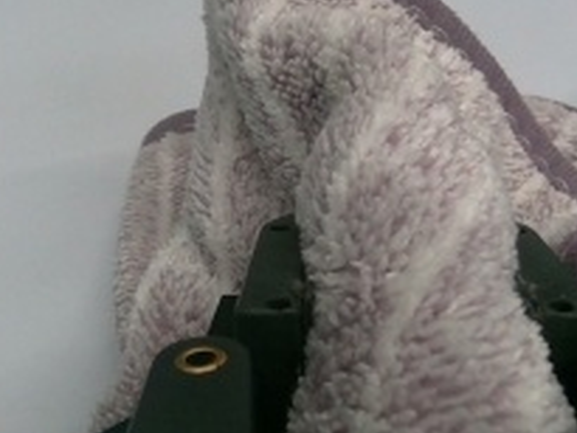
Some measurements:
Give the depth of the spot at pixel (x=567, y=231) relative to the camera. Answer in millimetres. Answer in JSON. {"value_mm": 100}
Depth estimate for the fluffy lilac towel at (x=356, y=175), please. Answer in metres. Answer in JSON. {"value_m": 0.081}
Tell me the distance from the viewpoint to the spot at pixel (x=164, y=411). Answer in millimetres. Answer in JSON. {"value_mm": 62}
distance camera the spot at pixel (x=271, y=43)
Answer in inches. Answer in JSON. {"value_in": 3.9}
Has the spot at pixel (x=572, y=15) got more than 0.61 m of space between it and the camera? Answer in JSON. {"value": false}
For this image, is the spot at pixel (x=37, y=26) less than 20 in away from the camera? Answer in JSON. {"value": true}
